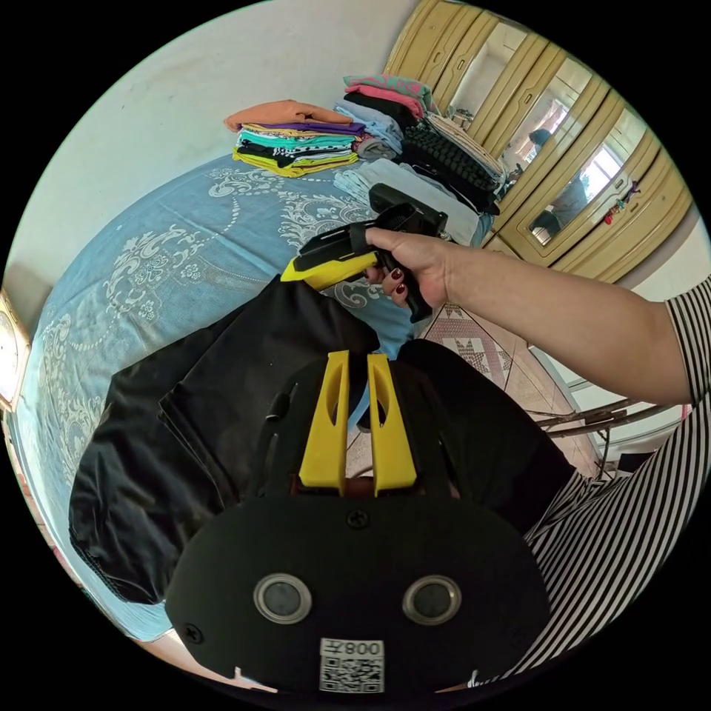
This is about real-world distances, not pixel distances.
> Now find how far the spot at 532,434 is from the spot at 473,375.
The segment joining the spot at 473,375 and the spot at 532,434 has a length of 15.9 cm.
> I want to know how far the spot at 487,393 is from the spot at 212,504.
The Euclidean distance from the spot at 487,393 to the spot at 212,504 measures 52.2 cm.
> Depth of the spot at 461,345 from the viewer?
The camera depth at the spot at 461,345 is 140.7 cm.
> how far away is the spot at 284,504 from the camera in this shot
The spot at 284,504 appears at a camera distance of 5.0 cm.
